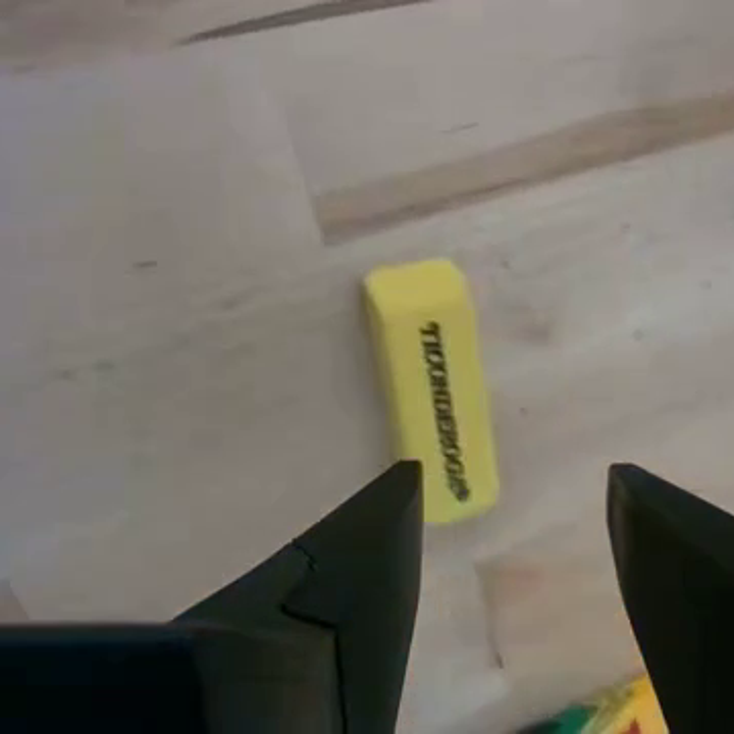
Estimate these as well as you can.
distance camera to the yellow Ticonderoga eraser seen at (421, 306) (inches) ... 5.8
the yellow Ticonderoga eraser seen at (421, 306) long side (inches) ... 2.4
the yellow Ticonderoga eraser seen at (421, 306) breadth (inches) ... 0.9
